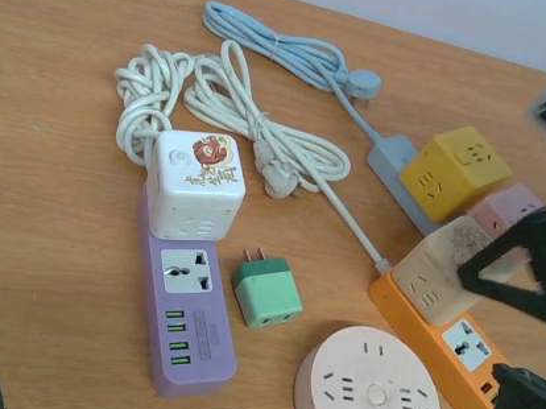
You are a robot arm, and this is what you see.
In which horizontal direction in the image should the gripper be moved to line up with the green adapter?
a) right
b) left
a
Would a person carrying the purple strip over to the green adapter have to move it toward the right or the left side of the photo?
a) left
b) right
b
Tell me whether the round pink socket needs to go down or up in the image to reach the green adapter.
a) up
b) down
a
